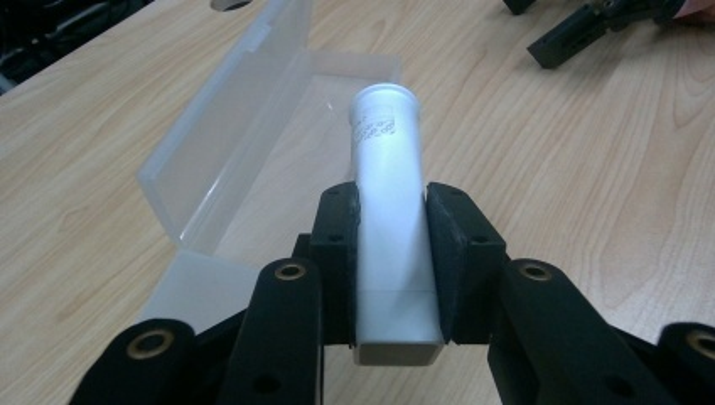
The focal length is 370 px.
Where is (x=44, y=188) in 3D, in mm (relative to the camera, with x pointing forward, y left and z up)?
(255, 220, 10)

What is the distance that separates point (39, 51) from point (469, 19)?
162.8cm

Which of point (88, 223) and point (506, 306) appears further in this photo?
point (88, 223)

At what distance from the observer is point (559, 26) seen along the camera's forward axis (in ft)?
0.746

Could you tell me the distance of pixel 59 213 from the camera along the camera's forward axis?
0.787 feet

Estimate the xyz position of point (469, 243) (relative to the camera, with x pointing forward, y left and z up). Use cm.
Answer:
(7.4, -2.3, -0.8)

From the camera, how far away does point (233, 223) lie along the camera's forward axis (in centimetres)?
21.4

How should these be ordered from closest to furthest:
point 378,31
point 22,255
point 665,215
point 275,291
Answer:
point 275,291, point 665,215, point 22,255, point 378,31

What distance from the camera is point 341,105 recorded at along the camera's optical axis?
0.259 metres

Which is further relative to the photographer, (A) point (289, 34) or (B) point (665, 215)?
(A) point (289, 34)

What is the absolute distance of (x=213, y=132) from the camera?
0.550 ft

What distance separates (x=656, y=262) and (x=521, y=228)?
0.061m

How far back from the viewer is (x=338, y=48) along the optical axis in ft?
0.982

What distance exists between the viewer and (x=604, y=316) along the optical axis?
0.161 meters

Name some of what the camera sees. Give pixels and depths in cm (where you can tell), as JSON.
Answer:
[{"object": "clear plastic case", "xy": [245, 118]}, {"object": "white tube", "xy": [388, 169], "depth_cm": 11.5}]

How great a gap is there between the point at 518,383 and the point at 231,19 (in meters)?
0.385

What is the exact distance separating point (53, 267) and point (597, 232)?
305 millimetres

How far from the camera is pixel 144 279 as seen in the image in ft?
0.667
